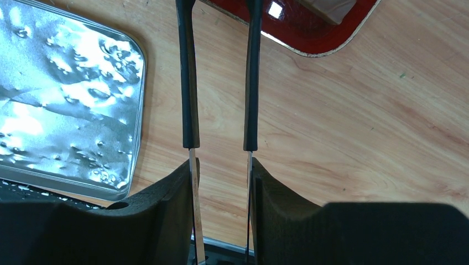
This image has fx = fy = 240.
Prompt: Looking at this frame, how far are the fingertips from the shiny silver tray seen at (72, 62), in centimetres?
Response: Approx. 15.3 cm

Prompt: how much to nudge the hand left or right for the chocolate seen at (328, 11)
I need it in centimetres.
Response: Right: 7.0 cm

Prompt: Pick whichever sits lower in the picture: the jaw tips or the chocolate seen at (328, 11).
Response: The jaw tips

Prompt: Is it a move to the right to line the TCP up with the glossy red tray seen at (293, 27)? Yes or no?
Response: Yes

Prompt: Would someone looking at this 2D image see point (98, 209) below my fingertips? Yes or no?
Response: Yes

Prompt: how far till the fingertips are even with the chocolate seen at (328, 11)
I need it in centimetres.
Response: Approx. 8.3 cm

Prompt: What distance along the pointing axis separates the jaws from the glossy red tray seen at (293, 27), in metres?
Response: Approx. 0.094 m

